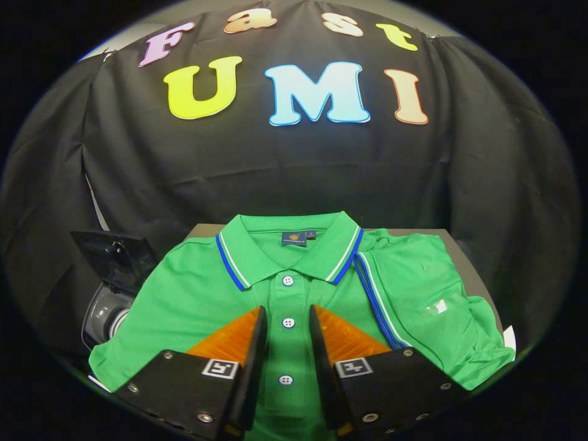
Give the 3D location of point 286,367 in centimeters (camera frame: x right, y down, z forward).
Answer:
(-0.5, 11.7, 10.3)

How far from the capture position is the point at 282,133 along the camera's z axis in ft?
2.131

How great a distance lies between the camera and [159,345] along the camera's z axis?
0.344ft

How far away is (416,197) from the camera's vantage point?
0.716 meters

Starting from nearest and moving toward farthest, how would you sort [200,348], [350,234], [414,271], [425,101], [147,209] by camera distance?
[200,348] → [414,271] → [350,234] → [425,101] → [147,209]

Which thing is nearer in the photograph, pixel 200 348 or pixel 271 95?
pixel 200 348

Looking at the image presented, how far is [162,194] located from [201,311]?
2.480 ft

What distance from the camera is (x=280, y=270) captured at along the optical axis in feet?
0.618

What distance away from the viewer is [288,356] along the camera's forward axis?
0.366ft

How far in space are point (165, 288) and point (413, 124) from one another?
0.862 meters

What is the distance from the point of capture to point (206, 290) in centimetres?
17.5

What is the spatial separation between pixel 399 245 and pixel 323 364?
176mm

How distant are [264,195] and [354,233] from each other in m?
0.588

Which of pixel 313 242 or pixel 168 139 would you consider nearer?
pixel 313 242

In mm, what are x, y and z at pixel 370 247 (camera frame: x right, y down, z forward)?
(85, 34, 211)

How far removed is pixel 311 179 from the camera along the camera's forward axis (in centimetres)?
73.0

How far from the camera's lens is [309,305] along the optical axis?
0.505 feet
